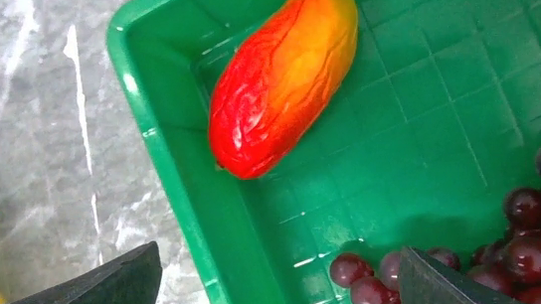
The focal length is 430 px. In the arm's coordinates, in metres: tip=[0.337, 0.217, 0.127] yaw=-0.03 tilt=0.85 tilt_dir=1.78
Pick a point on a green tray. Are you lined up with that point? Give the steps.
Green tray: at (506, 49)
Going straight down, the gripper lands at: (335, 224)
Error right in the image ≈ 0.092 m
Error up in the image ≈ 0.096 m
Image right, in the arm's axes = (cos(yaw), sin(yaw)) = (cos(-0.03), sin(-0.03)) = (1.000, -0.030)
Image up, in the arm's axes = (-sin(yaw), cos(yaw)) = (0.030, 1.000)
Move = error right * image right + error up * image up = 0.092 * (1.000, -0.030) + 0.096 * (0.030, 1.000) = (0.095, 0.093) m
Goal = tip + move = (0.337, 0.217) + (0.095, 0.093) = (0.432, 0.310) m
Length of the move = sqrt(0.095^2 + 0.093^2) = 0.133 m
Lined up (within 0.02 m)? 0.133 >= 0.02, so no
